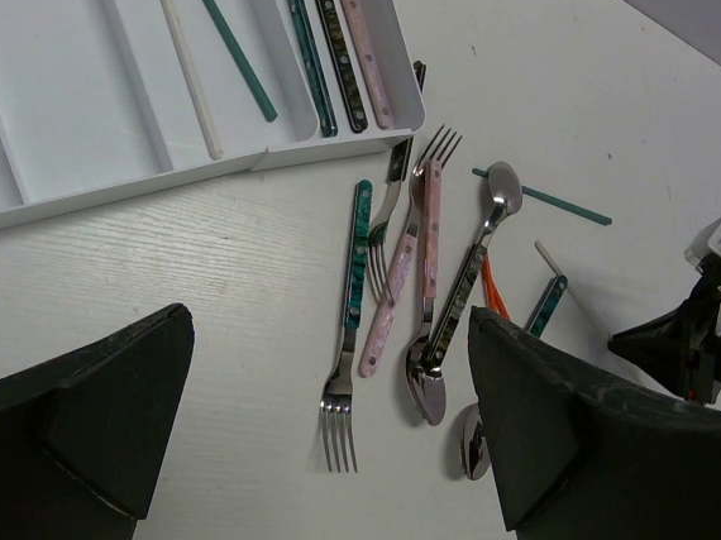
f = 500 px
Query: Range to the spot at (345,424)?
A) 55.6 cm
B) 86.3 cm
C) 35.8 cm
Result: C
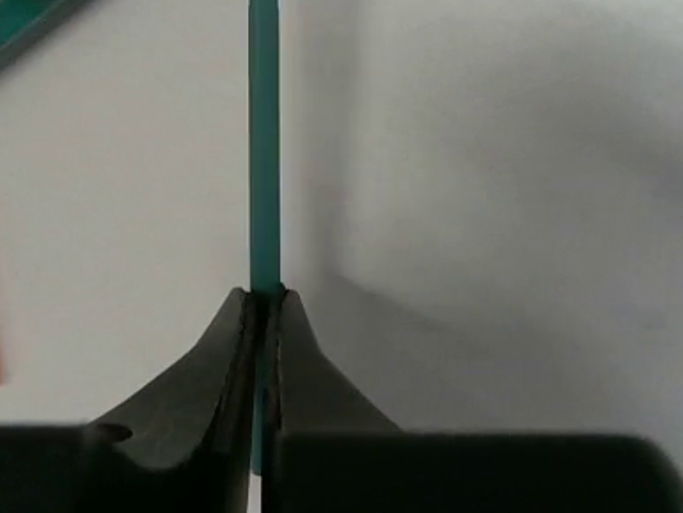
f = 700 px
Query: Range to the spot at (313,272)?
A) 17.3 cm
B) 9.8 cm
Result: A
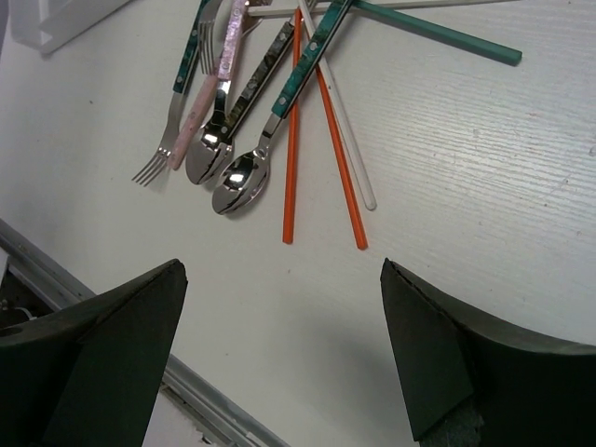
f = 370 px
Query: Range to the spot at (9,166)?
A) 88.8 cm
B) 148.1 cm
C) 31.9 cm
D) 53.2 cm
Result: D
